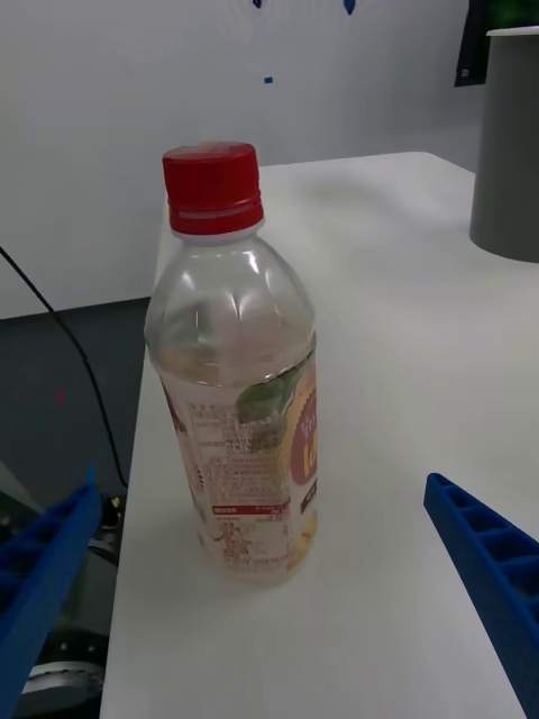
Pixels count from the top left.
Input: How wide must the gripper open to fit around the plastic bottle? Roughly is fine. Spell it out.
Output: Sixty-two millimetres.
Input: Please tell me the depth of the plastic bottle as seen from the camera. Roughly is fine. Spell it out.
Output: One hundred forty-nine millimetres.
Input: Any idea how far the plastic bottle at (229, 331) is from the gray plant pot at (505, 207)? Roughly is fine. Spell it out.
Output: Five hundred eight millimetres.
